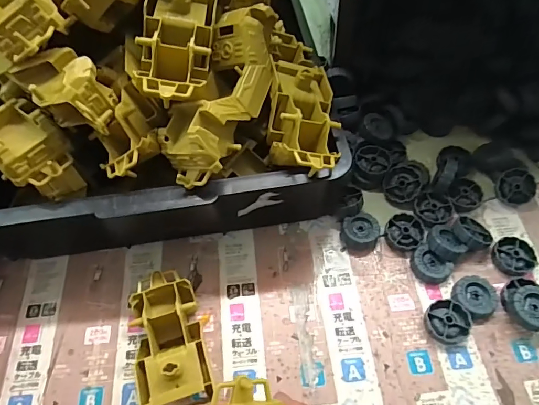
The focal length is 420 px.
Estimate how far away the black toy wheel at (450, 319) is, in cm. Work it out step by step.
Endpoints: (424, 322), (471, 322)
True size ≈ 4.4 cm
Size in the image = 471 - 424 = 47 px
Depth = focal length * true size / size in the image = 420 * 4.4 / 47 = 39.3 cm
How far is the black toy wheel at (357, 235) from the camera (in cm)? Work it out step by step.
Endpoints: (360, 212), (360, 254)
True size ≈ 4.3 cm
Size in the image = 254 - 212 = 42 px
Depth = focal length * true size / size in the image = 420 * 4.3 / 42 = 43.0 cm
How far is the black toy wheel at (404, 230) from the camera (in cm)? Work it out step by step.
Endpoints: (383, 233), (424, 232)
True size ≈ 4.2 cm
Size in the image = sqrt((424 - 383)^2 + (233 - 232)^2) = 41 px
Depth = focal length * true size / size in the image = 420 * 4.2 / 41 = 43.0 cm
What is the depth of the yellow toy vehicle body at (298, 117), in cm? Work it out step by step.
Endpoints: (315, 65), (308, 176)
True size ≈ 9.9 cm
Size in the image = sqrt((315 - 308)^2 + (176 - 65)^2) = 111 px
Depth = focal length * true size / size in the image = 420 * 9.9 / 111 = 37.5 cm
